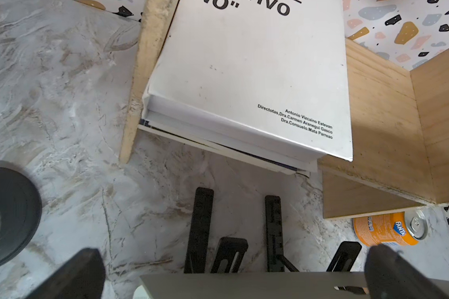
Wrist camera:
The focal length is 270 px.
how much further forward from the jaw tips to the round-based stand at [12, 191]
Answer:
approx. 19.0 cm
is the round-based stand at [12, 191] left of the jaws
(yes/no)
Answer:
yes
